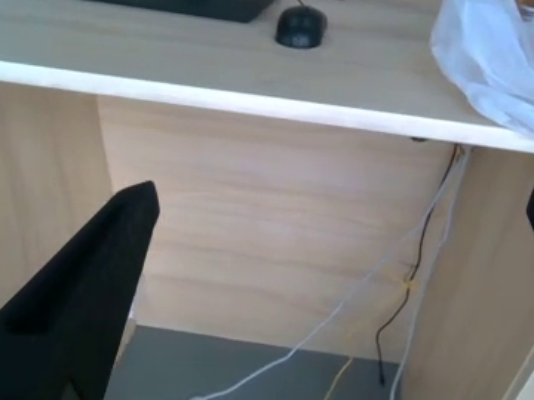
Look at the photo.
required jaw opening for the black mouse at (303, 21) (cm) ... 4.7
